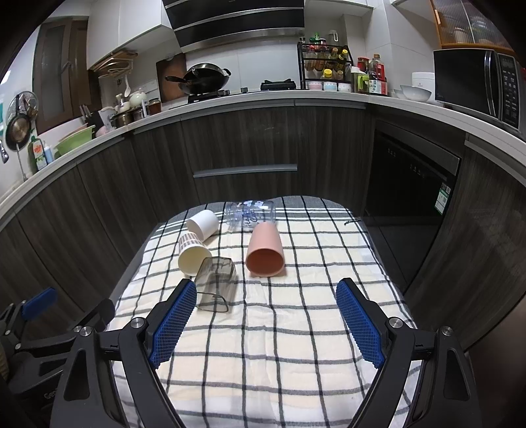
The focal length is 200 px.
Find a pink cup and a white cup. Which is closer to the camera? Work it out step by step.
Pink cup: pixel (265, 260), depth ≈ 40.9 cm
White cup: pixel (203, 223), depth ≈ 47.6 cm
Compare the depths: 40.9 < 47.6
Closer: pink cup
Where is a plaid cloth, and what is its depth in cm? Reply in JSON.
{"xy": [280, 360], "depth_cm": 25.8}
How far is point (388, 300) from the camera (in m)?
0.31
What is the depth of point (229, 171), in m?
1.08
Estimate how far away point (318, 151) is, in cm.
97.4
